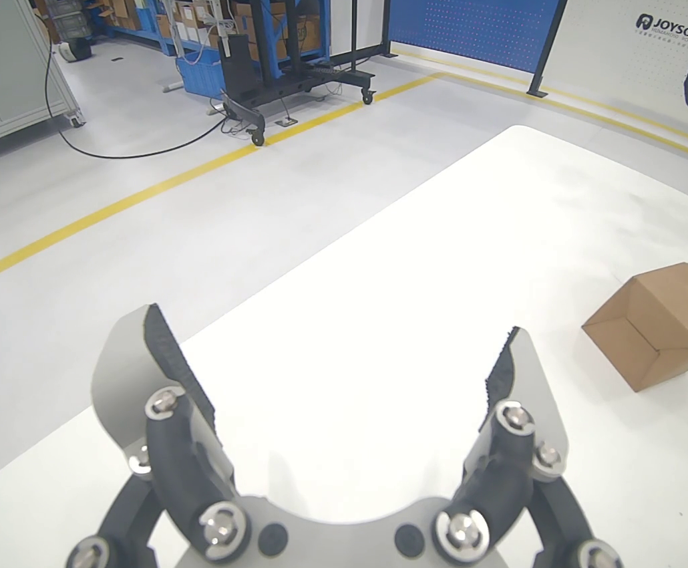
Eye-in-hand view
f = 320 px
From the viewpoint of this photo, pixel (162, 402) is 0.08 metres away.
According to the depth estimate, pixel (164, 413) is 0.08 metres from the camera.
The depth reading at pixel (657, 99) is 2.13 metres.
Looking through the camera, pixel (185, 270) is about 1.24 metres away.
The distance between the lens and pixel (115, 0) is 3.77 metres.
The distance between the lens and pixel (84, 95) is 2.72 metres.
